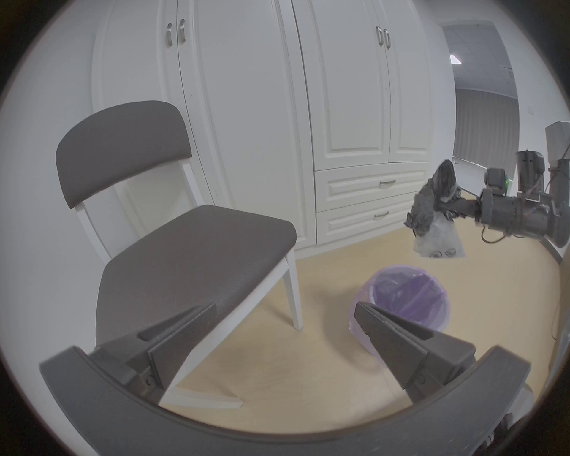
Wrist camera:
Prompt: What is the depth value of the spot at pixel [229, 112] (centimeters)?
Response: About 40.2 centimeters.

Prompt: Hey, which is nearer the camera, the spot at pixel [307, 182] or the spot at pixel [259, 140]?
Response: The spot at pixel [259, 140].

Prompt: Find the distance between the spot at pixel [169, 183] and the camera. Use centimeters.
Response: About 46.0 centimeters.

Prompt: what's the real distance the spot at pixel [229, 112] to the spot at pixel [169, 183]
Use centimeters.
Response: About 32.1 centimeters.

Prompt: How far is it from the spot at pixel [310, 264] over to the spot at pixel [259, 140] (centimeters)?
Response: About 60.8 centimeters.

